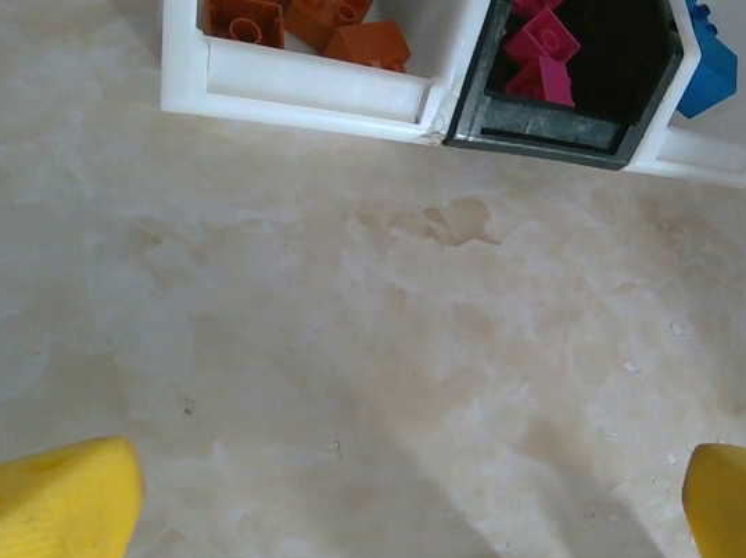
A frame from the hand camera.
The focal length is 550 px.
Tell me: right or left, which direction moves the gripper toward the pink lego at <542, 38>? Right.
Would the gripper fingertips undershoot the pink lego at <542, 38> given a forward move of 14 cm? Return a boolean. True
